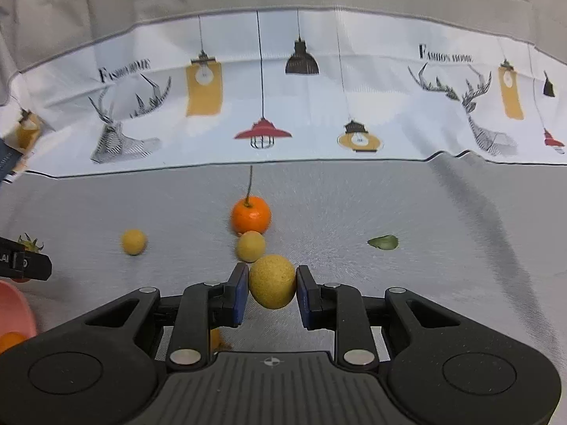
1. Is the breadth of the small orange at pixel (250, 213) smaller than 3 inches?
yes
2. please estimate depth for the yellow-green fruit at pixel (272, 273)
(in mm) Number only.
129
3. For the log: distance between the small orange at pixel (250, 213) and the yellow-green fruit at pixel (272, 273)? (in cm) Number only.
14.6
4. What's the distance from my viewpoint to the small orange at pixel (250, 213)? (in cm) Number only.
27.2
